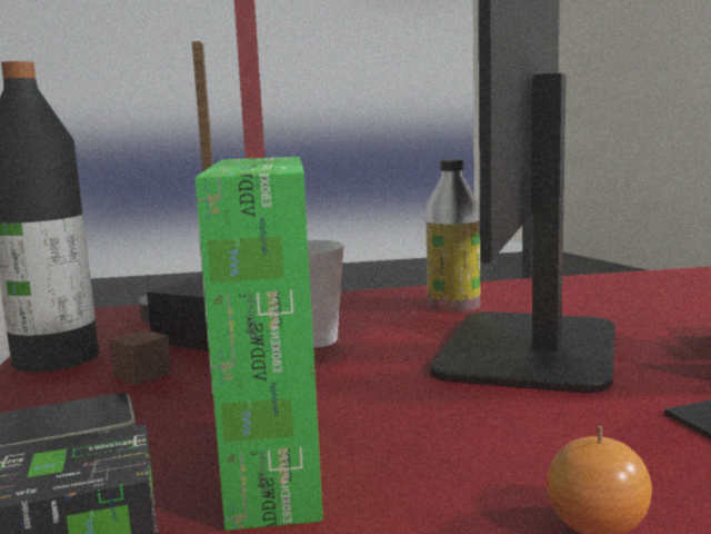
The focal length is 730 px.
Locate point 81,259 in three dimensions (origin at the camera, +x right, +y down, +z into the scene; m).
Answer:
(-0.287, -0.008, 0.780)

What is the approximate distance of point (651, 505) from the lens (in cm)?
45.9

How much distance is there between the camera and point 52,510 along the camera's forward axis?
14.71 inches

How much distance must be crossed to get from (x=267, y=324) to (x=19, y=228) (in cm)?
42.0

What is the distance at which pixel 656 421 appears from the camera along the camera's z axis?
581mm

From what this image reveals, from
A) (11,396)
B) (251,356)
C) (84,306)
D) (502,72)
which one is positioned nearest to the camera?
(251,356)

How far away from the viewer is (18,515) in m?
0.369

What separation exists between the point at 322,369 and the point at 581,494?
14.35 inches

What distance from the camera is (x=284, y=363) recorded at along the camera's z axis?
1.437 ft

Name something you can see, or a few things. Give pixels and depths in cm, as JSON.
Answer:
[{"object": "cube", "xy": [140, 357], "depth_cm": 71.5}, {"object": "bottle", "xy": [452, 243], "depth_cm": 90.5}, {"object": "phone", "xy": [27, 425], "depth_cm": 61.3}]

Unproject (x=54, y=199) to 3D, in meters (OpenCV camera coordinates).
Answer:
(-0.300, -0.067, 0.745)

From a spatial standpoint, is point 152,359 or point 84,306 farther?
point 84,306

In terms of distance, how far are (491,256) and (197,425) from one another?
0.290 m

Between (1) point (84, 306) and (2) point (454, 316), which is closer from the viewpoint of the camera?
(1) point (84, 306)

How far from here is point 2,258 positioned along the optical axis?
2.462ft

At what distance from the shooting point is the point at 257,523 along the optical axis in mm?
457

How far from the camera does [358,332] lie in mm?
857

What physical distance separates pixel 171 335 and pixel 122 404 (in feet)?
0.620
